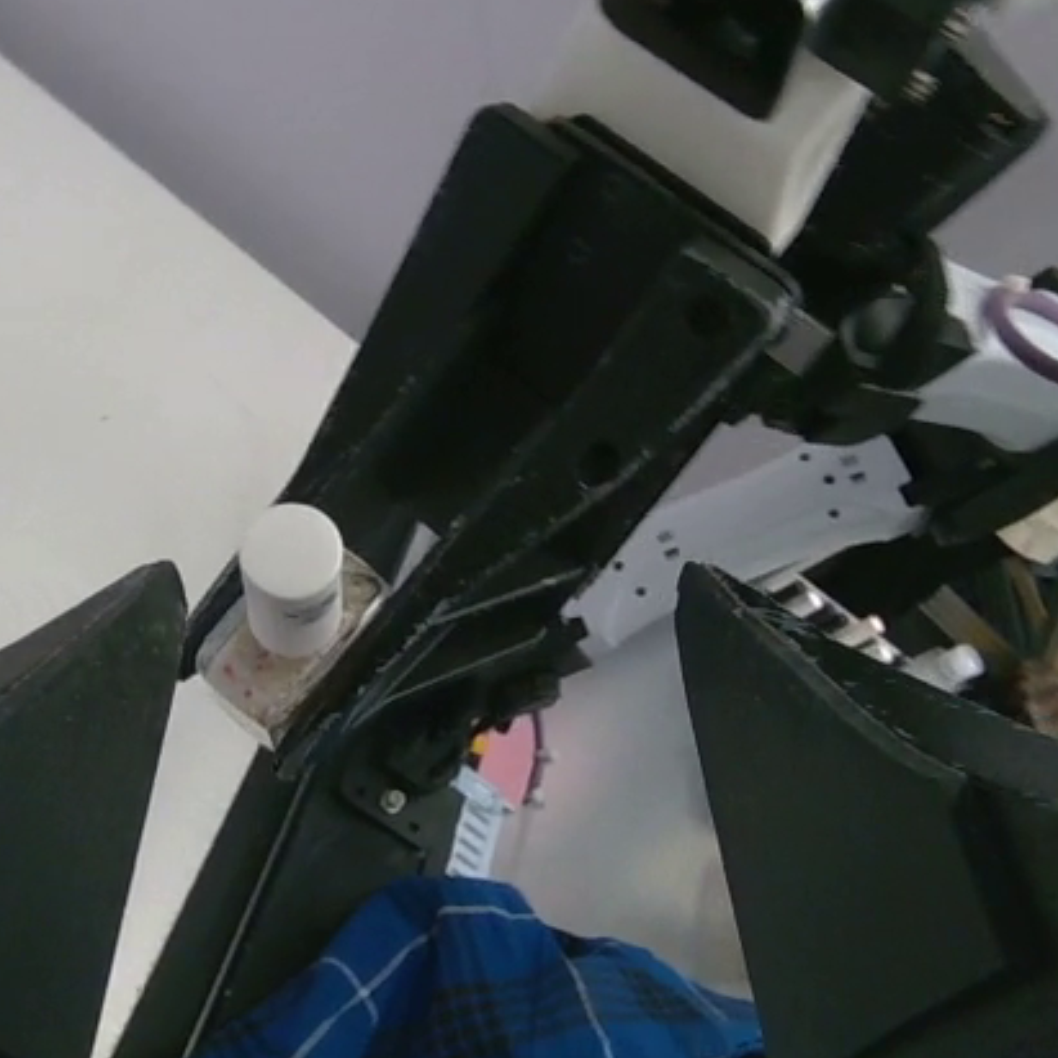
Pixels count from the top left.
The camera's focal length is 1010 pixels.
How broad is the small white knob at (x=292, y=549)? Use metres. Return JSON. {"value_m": 0.014}
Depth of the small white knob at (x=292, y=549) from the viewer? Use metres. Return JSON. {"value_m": 0.154}
